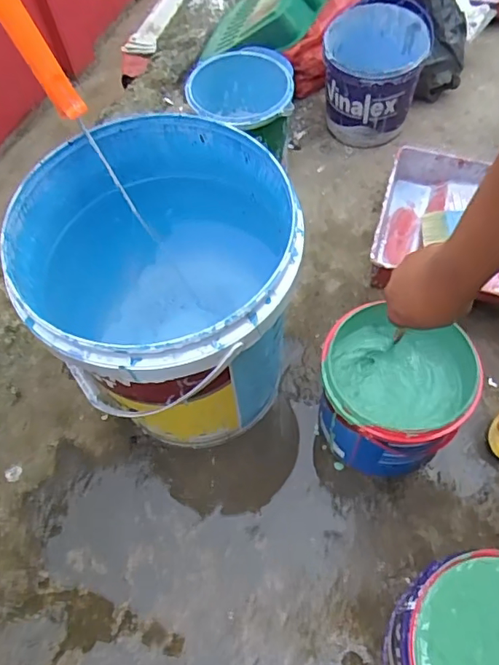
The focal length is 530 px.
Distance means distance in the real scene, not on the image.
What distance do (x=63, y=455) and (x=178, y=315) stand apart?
27.9cm

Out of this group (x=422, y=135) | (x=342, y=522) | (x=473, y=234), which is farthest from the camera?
(x=422, y=135)

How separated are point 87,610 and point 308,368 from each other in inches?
18.31

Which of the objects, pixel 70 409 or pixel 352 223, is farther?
pixel 352 223

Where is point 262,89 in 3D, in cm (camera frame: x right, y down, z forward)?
(2.6, -48.2, 104.6)

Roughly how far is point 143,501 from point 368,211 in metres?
0.656

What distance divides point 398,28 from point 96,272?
760mm

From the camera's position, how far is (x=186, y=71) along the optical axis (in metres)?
1.241

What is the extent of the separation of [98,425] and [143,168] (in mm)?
384

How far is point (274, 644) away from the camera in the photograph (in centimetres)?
66.9

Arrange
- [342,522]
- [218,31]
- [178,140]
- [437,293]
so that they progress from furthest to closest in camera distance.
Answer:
[218,31]
[342,522]
[178,140]
[437,293]

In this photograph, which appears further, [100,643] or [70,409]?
[70,409]

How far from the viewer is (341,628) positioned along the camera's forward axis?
67.4cm

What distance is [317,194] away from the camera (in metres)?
1.048

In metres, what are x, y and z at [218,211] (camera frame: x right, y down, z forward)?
(-0.042, -0.166, 0.726)

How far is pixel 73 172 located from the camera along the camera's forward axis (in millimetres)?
635

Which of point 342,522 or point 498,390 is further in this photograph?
point 498,390

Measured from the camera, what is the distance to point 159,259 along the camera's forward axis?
762 mm

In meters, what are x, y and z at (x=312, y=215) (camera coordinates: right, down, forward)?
(0.121, -0.223, 1.015)

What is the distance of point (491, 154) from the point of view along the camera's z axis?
1053 millimetres

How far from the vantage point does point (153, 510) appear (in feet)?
2.555

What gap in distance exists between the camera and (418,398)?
2.276 ft

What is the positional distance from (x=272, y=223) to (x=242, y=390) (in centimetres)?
28.2
